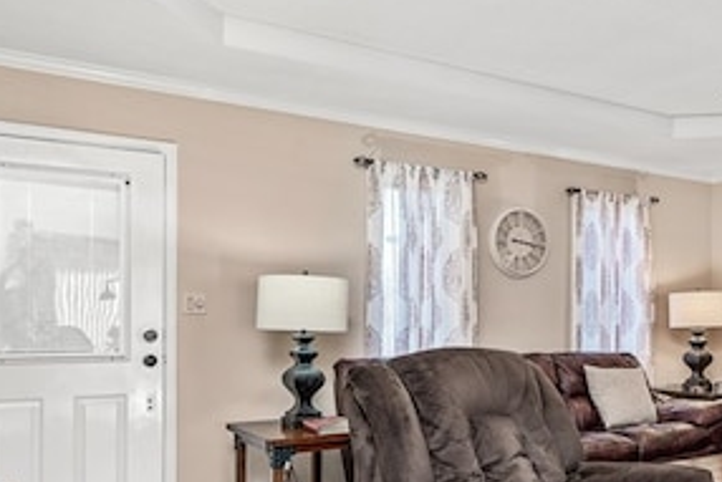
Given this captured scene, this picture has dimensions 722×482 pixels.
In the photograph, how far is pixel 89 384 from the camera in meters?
4.10

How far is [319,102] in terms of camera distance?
4.58 metres

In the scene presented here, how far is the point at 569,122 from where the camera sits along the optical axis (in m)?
4.76

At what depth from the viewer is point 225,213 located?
4.42 metres

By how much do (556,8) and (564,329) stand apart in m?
2.64

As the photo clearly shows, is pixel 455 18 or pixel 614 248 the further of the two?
pixel 614 248

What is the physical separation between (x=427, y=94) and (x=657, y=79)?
128 cm

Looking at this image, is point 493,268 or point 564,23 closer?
point 564,23

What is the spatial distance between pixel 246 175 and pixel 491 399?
2.21 meters

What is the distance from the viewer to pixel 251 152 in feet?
14.8

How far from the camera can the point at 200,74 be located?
4.20 meters

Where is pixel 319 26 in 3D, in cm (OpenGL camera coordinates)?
(-15, 97, -377)

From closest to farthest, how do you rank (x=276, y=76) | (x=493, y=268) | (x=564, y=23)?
(x=564, y=23), (x=276, y=76), (x=493, y=268)

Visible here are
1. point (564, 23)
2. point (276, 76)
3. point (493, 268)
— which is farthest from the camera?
point (493, 268)

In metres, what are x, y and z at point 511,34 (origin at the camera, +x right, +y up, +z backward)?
(0.72, 0.96, -3.68)

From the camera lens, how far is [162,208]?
169 inches

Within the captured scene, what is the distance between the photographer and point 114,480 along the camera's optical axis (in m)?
4.10

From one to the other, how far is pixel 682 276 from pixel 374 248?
278 centimetres

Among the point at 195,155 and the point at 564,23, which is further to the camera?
the point at 195,155

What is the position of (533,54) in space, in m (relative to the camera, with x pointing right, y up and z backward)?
(0.88, 0.94, -3.93)

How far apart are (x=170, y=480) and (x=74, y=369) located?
2.35ft

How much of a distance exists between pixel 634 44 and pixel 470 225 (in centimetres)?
167

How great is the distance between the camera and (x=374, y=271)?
4.70 meters
